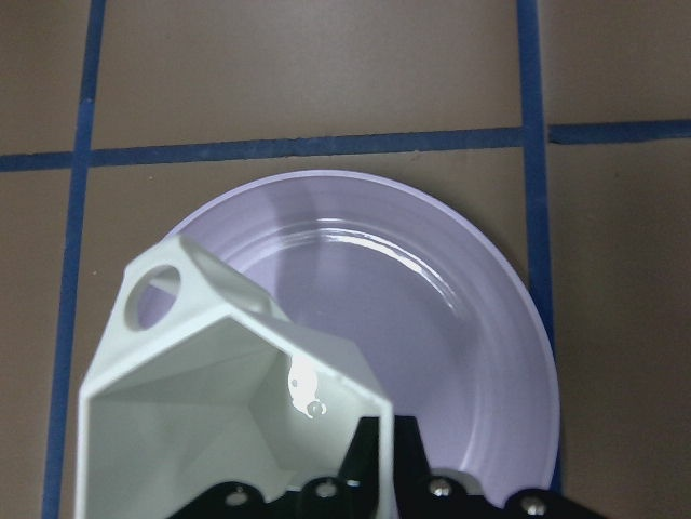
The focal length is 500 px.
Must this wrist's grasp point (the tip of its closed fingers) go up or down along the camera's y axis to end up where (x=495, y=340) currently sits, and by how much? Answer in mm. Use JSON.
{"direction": "up", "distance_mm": 23}

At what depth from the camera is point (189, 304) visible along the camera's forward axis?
5.45 inches

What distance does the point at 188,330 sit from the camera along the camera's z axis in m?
0.132

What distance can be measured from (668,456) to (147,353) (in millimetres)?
212

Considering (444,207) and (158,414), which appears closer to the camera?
(158,414)

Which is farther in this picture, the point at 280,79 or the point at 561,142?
the point at 280,79

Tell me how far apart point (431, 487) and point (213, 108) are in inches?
8.72

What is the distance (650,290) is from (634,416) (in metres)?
0.055

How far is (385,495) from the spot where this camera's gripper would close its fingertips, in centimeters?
3.8

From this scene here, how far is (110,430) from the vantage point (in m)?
0.136

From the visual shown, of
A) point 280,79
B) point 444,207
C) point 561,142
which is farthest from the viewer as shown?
point 280,79

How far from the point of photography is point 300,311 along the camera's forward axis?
238 millimetres

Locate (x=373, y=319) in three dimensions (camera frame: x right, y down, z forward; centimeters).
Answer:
(1.1, 2.8, 23.2)

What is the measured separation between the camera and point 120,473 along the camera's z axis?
5.31 inches

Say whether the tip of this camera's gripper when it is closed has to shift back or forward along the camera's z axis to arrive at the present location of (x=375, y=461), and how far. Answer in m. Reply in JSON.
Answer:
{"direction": "back", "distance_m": 0.032}

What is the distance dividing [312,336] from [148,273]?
56 mm

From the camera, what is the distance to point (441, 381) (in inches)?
8.76

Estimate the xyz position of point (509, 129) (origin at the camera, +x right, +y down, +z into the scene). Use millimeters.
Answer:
(76, -62, 240)

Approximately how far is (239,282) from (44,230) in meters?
0.164

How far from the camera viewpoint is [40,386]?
25.9 centimetres

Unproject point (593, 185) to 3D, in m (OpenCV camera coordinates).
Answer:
(0.112, -0.034, 0.230)

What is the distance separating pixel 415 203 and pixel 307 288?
66 mm

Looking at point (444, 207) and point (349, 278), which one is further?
point (349, 278)

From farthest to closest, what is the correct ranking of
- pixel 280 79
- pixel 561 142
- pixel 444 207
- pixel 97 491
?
1. pixel 280 79
2. pixel 561 142
3. pixel 444 207
4. pixel 97 491

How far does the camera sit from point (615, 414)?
8.48 inches

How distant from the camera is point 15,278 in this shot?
27.0 centimetres

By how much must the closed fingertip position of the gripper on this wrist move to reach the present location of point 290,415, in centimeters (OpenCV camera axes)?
(-3.7, 0.8, 5.0)
